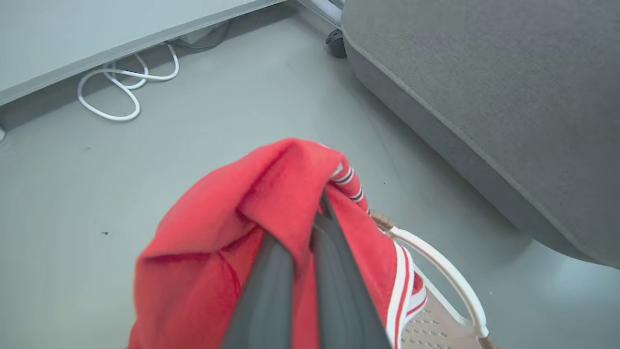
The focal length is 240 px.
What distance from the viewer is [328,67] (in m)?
0.557

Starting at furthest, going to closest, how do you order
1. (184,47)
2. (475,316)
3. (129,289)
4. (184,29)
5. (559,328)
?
1. (184,47)
2. (184,29)
3. (559,328)
4. (129,289)
5. (475,316)

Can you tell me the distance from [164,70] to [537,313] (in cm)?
80.6

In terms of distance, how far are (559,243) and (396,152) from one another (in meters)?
0.268

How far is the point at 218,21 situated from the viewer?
48.8 cm

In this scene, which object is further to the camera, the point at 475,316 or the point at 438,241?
the point at 438,241

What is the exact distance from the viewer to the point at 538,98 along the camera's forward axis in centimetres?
24.4

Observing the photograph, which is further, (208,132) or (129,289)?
(208,132)

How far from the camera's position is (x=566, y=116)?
0.756 feet

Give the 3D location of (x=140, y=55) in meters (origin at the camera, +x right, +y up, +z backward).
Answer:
(-0.365, 0.239, -0.495)

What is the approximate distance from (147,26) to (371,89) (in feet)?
1.391

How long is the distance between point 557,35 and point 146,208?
542 millimetres

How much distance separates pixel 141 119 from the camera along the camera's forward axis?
0.428 meters

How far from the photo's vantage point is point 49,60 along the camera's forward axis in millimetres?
345

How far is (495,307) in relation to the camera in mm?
346

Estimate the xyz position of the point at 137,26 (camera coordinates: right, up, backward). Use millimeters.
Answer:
(-300, 243, -397)

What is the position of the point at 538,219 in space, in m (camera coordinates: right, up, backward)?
(0.310, -0.072, -0.308)

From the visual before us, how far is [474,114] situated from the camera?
307 millimetres

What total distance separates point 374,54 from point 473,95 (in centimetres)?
16.7

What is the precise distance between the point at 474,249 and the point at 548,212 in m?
0.132

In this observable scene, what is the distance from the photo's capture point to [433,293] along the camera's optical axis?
0.221 meters

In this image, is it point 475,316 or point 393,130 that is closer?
point 475,316

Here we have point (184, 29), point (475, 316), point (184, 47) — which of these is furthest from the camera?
point (184, 47)
